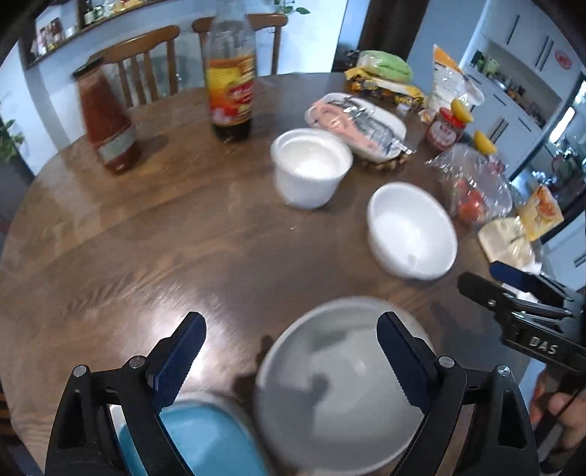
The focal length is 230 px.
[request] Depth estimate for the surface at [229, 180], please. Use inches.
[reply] Depth: 11.1 inches.
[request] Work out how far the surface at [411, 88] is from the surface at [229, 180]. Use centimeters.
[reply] I get 53.3 centimeters.
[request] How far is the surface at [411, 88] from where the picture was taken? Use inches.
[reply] Roughly 17.8 inches.
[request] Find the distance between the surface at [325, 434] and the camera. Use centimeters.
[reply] The camera is 14.3 centimeters from the surface at [325, 434].
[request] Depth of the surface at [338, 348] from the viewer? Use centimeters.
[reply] It's roughly 18.4 centimeters from the lens.
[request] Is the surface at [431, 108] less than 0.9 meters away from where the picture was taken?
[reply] Yes
